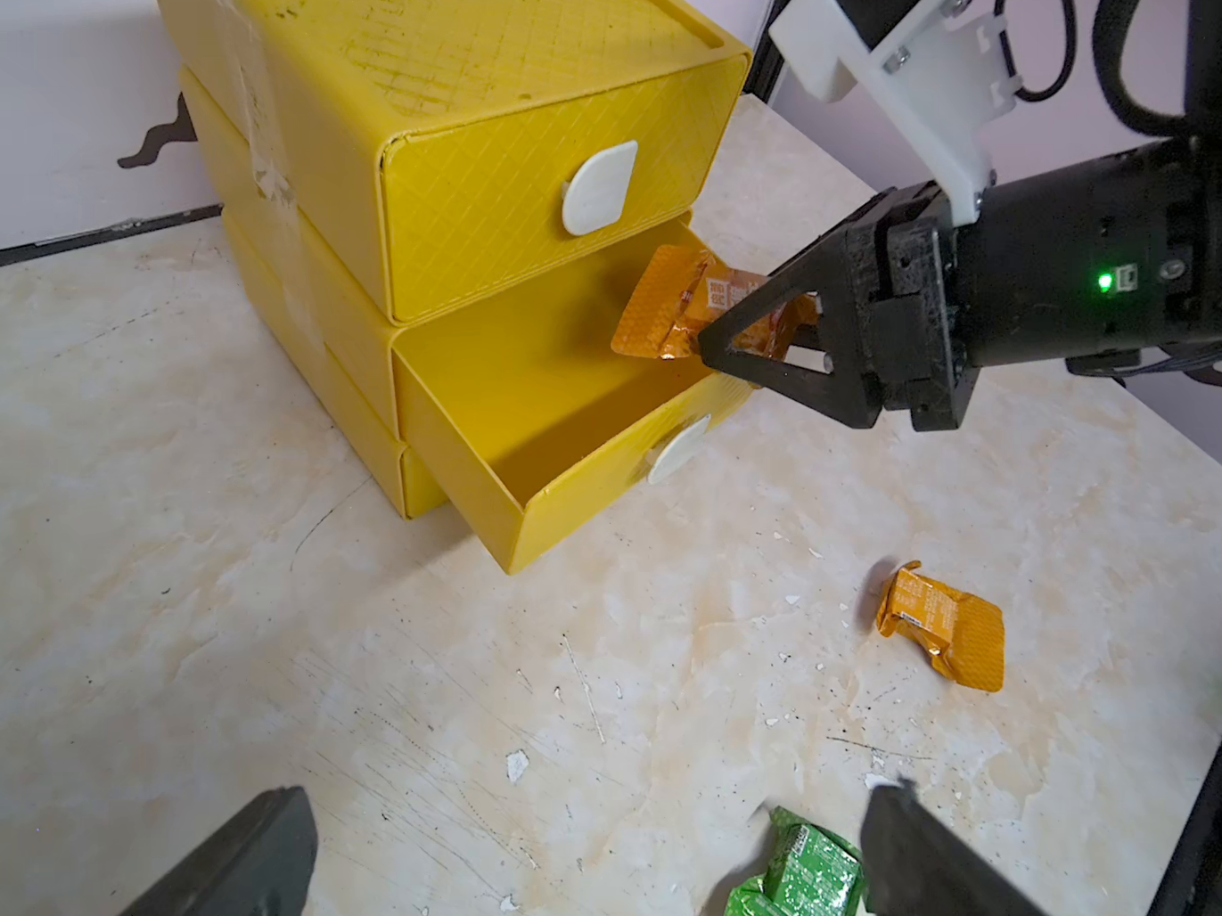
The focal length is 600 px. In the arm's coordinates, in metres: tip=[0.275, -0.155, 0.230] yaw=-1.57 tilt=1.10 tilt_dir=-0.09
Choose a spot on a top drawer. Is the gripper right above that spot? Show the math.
Top drawer: pixel (421, 101)
Going straight down, the gripper lands at: (492, 898)
Offset right in the image ≈ -0.051 m
Offset up in the image ≈ 0.193 m
Image right, in the arm's axes = (cos(yaw), sin(yaw)) = (cos(-1.57), sin(-1.57)) = (0.001, -1.000)
Image up, in the arm's axes = (-sin(yaw), cos(yaw)) = (1.000, 0.001)
Move = offset right × image right + offset up × image up = -0.051 × (0.001, -1.000) + 0.193 × (1.000, 0.001) = (0.193, 0.051) m
Target = tip + move = (0.275, -0.155) + (0.193, 0.051) = (0.468, -0.104) m
Length of the move = √(0.193² + 0.051²) = 0.200 m
Lined up (within 0.02 m)? 0.200 ≥ 0.02, so no
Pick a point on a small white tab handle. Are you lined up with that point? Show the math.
Small white tab handle: pixel (594, 198)
Going straight down, the gripper lands at: (492, 898)
Offset right in the image ≈ 0.014 m
Offset up in the image ≈ 0.224 m
Image right, in the arm's axes = (cos(yaw), sin(yaw)) = (cos(-1.57), sin(-1.57)) = (0.001, -1.000)
Image up, in the arm's axes = (-sin(yaw), cos(yaw)) = (1.000, 0.001)
Move = offset right × image right + offset up × image up = 0.014 × (0.001, -1.000) + 0.224 × (1.000, 0.001) = (0.224, -0.014) m
Target = tip + move = (0.275, -0.155) + (0.224, -0.014) = (0.499, -0.169) m
Length of the move = √(0.224² + (-0.014)²) = 0.224 m
Lined up (within 0.02 m)? 0.224 ≥ 0.02, so no
